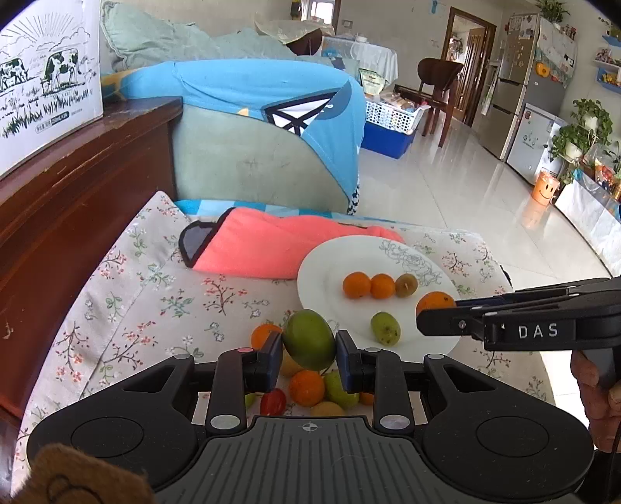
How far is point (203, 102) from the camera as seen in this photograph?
384 mm

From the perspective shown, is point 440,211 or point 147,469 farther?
point 440,211

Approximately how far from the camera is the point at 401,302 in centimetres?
33.3

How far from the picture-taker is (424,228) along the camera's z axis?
0.48 metres

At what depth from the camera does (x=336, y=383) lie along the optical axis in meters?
0.23

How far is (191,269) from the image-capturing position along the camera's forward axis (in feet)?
1.12

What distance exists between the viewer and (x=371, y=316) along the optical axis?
311 mm

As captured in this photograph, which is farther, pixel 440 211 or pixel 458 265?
pixel 440 211

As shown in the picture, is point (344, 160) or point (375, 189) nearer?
point (344, 160)

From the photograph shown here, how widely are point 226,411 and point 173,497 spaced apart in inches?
1.21

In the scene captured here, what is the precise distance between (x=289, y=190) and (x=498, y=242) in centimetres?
116.4

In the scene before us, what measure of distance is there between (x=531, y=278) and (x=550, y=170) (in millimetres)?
1781

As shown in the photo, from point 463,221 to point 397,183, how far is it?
40.2cm

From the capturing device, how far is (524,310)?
115 millimetres

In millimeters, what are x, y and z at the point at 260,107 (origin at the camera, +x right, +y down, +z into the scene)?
(-76, -241, 385)

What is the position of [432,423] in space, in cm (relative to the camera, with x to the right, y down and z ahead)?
(2.8, 3.6, 5.6)

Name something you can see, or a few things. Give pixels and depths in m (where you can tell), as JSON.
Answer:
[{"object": "pink towel", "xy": [271, 244], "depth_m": 0.354}, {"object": "green mango", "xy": [309, 339], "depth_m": 0.143}, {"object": "plate", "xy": [314, 279], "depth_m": 0.332}, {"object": "wooden headboard", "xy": [58, 186]}, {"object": "floral cloth", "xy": [136, 310], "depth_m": 0.282}]

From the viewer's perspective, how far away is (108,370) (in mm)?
222
